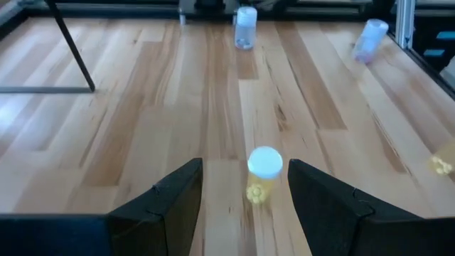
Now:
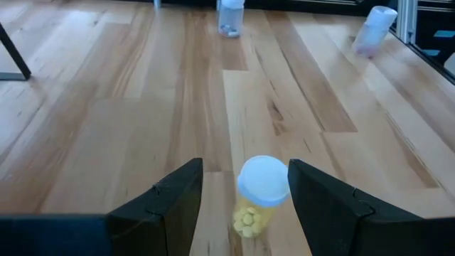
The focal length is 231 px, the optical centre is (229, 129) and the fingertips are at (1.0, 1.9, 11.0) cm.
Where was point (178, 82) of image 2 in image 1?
[203, 91]
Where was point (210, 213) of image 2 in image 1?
[230, 188]
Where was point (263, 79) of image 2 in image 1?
[271, 85]
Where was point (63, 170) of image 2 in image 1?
[128, 158]
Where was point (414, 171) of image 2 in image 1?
[389, 160]
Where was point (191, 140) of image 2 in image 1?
[215, 136]
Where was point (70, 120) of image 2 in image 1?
[127, 123]
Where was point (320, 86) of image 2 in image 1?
[319, 90]
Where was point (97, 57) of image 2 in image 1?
[140, 72]
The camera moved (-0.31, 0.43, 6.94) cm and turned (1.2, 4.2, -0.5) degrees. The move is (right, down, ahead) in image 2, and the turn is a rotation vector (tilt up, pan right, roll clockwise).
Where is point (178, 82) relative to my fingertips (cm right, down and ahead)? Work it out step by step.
In image 1: (203, 91)
Lens distortion: small
Corrected for the turn = (203, 91) rotated by (-1.2, -4.2, 0.5) degrees = (186, 95)
Disparity in y = 95 - 82 = 13 px
Pixels from centre = 95 - 129 = -34 px
Depth = (focal length × move down - pixels from centre × move ahead) / disparity = (231 × 0.43 - (-34) × 6.94) / 13 = (99.33 - (-235.96)) / 13 = 335.29 / 13 = 25.8 cm
Right of the camera = (x - centre x) × depth / focal length = (178 - 229) × 25.8 / 231 = -5.7 cm
Down from the camera = (y - centre y) × depth / focal length = (82 - 129) × 25.8 / 231 = -5.2 cm
From the fingertips = (right, down, depth) - fingertips = (-5.7, -5.2, 25.8) - (1.0, 1.9, 11.0) = (-6.7, -7.1, 14.8) cm
Would closing now pinch that exact spot? no
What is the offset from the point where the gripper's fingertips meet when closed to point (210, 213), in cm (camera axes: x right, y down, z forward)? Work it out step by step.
In image 1: (230, 188)
Lens distortion: small
Corrected for the turn = (230, 188) rotated by (-1.2, -4.2, 0.5) degrees = (212, 193)
Disparity in y = 193 - 213 = -20 px
Pixels from centre = 193 - 129 = 64 px
Depth = (focal length × move down - pixels from centre × move ahead) / disparity = (231 × 0.43 - 64 × 6.94) / (-20) = (99.33 - 444.16) / (-20) = -344.83 / (-20) = 17.2 cm
Right of the camera = (x - centre x) × depth / focal length = (210 - 229) × 17.2 / 231 = -1.4 cm
Down from the camera = (y - centre y) × depth / focal length = (213 - 129) × 17.2 / 231 = 6.3 cm
From the fingertips = (right, down, depth) - fingertips = (-1.4, 6.3, 17.2) - (1.0, 1.9, 11.0) = (-2.4, 4.4, 6.2) cm
Would closing now pinch that exact spot? no
